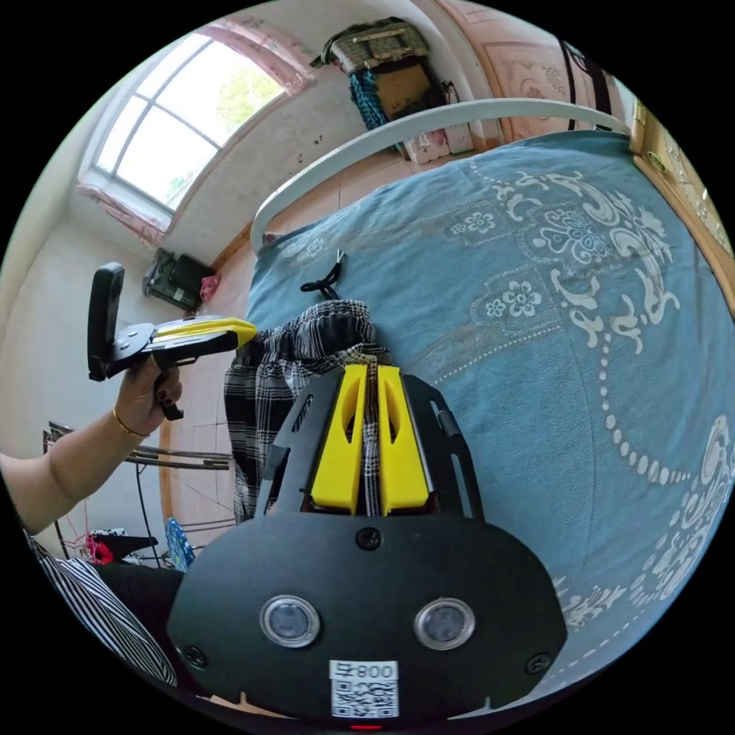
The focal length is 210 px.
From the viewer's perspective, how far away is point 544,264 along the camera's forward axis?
5.79 inches

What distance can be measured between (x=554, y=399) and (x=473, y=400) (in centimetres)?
6.8

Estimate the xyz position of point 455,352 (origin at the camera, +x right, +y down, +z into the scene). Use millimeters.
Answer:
(79, -19, 177)

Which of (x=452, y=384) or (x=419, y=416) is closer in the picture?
(x=419, y=416)

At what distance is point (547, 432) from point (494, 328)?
96 mm

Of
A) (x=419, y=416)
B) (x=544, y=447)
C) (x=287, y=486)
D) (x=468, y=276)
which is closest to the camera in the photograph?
(x=287, y=486)

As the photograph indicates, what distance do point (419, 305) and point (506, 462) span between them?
0.530 feet

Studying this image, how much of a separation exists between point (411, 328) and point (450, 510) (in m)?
0.17

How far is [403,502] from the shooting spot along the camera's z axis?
0.06 m

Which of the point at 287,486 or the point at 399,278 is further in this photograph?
the point at 399,278

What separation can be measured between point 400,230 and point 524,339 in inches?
7.82

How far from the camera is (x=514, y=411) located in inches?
5.64

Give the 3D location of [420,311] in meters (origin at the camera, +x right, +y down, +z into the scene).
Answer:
(0.054, -0.062, 0.202)

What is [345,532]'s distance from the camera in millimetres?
45

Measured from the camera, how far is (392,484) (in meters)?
0.06

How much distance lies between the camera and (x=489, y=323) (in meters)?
0.17

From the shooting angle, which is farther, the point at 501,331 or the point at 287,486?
the point at 501,331

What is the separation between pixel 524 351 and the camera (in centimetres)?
14.8

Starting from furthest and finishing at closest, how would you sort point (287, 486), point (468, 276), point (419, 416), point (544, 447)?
point (468, 276)
point (544, 447)
point (419, 416)
point (287, 486)

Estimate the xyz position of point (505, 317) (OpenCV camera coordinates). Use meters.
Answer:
(0.123, -0.050, 0.161)

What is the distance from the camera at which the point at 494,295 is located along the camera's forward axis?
16.9cm

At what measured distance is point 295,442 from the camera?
75 mm

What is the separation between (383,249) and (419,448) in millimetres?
248
